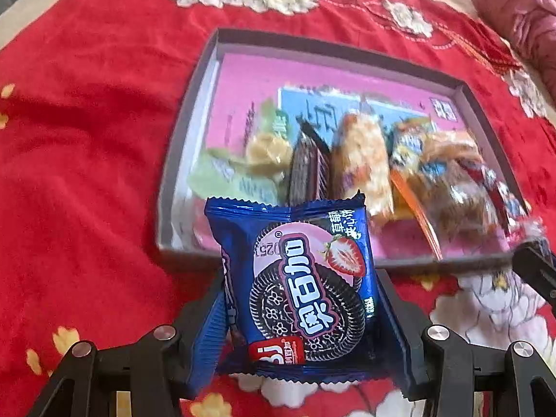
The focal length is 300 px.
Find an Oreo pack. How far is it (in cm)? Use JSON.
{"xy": [301, 293], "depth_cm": 9.6}
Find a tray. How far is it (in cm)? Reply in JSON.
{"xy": [242, 68], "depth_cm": 26.4}
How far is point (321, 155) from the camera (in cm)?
20.5
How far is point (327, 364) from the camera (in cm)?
9.0
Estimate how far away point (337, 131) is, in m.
0.206
